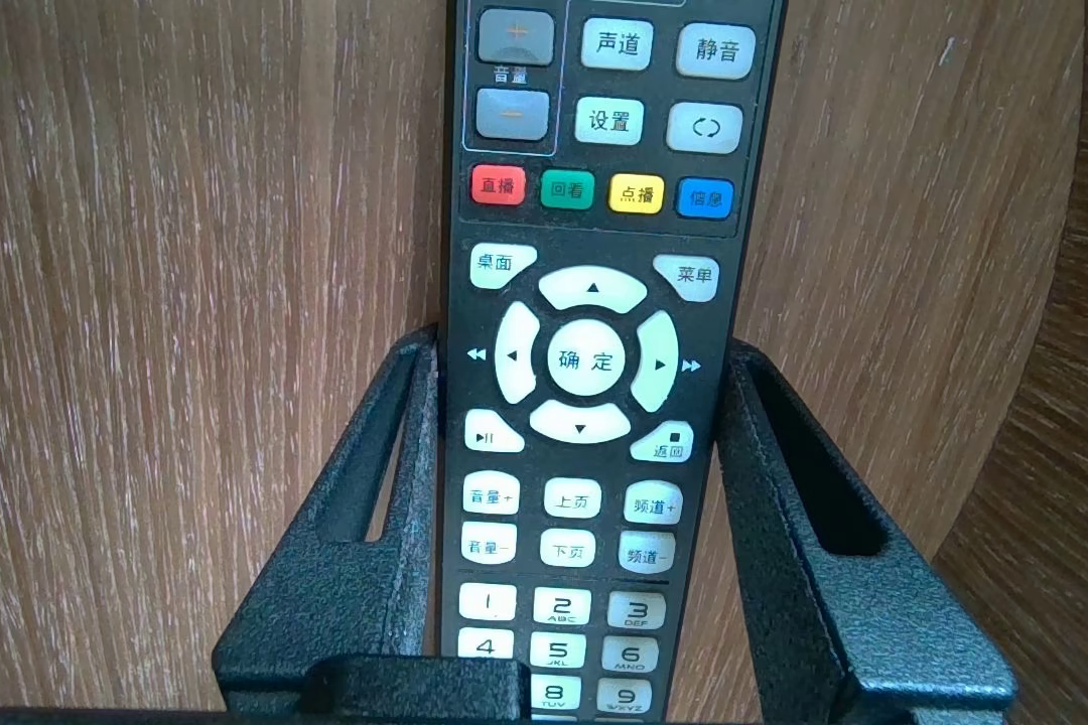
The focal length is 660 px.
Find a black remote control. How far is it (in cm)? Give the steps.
Position in the image: (584, 364)
Edge pixels: (442, 354), (722, 361)
Size in the image = √((722 - 442)² + (361 - 354)²) = 280 px
Physical size ≈ 4.4 cm
Depth = focal length × physical size / size in the image = 660 × 4.4 / 280 = 10.4 cm
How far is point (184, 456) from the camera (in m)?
0.13
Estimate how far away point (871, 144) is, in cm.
11.6
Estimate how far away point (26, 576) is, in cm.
13.7
